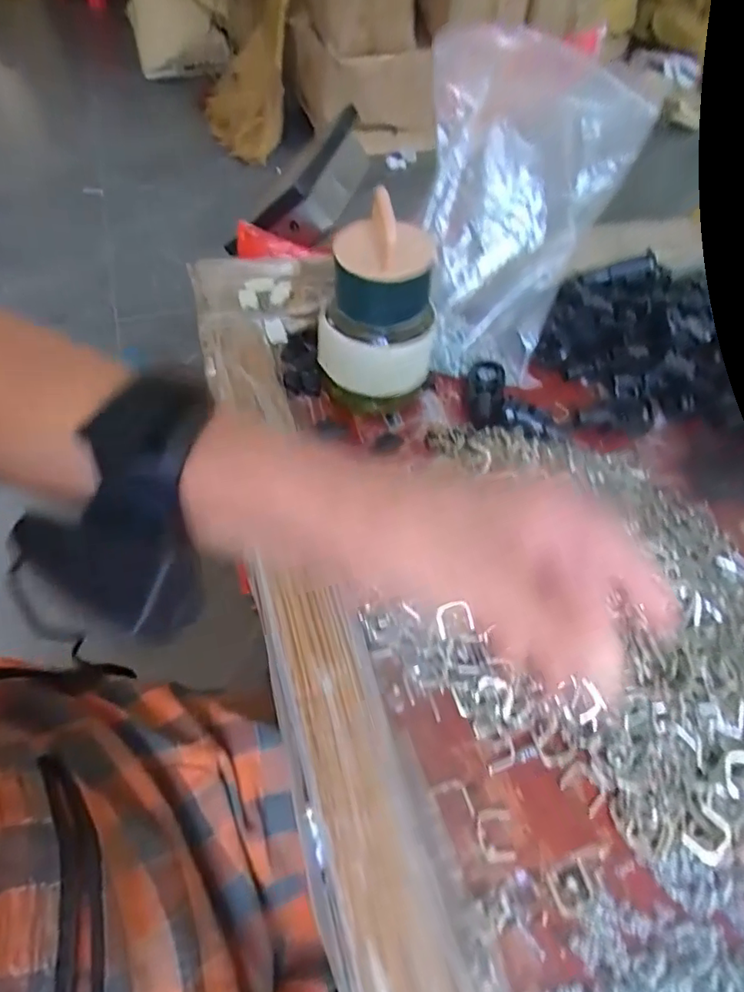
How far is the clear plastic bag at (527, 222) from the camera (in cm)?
40.7
